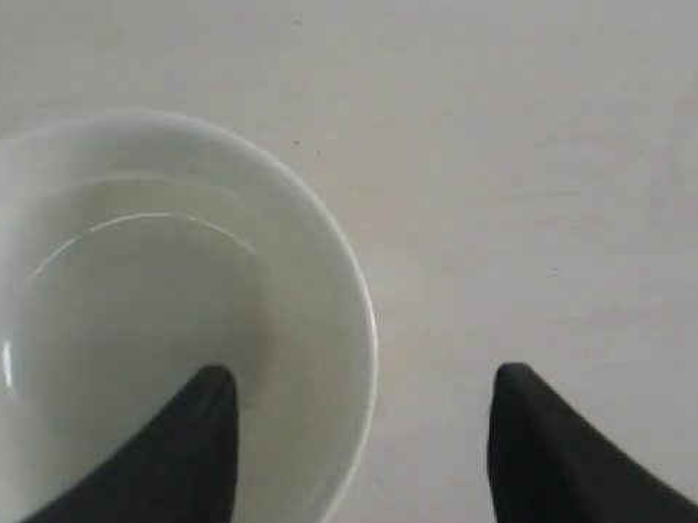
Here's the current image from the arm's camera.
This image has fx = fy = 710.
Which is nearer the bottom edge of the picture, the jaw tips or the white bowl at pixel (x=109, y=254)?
The jaw tips are closer to the bottom edge than the white bowl at pixel (x=109, y=254).

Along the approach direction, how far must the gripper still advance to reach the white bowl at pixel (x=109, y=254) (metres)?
Depth-wise, along the approach, the white bowl lies in front of the fingers by 0.106 m.

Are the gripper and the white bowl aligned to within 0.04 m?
No.

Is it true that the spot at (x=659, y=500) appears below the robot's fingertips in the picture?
Yes.

